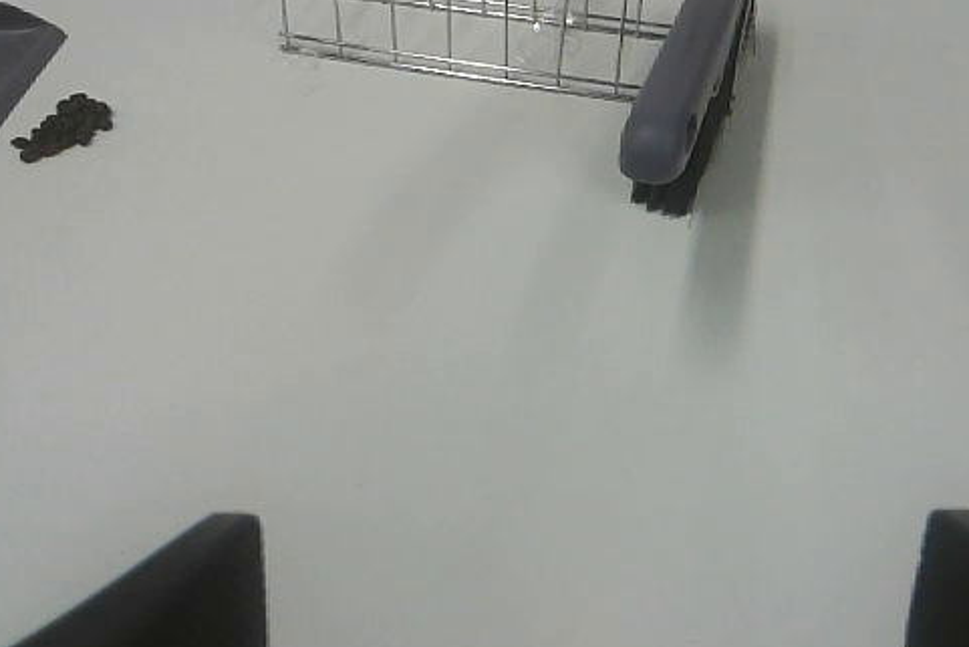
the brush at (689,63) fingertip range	377mm
